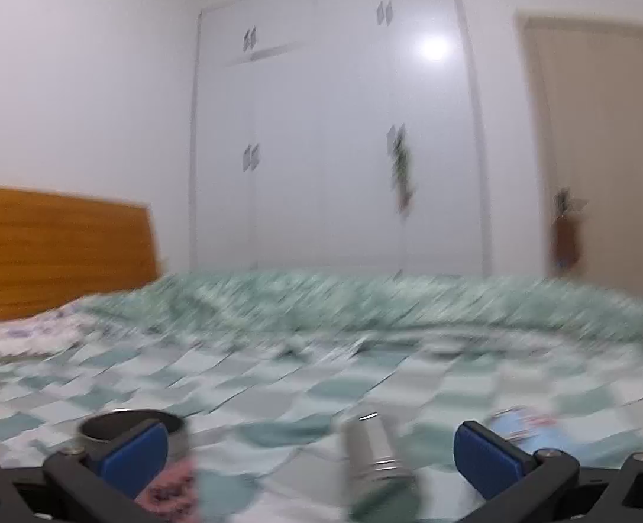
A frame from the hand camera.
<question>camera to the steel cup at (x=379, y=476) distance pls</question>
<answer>0.30 m</answer>
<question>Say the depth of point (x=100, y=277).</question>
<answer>1.77 m</answer>
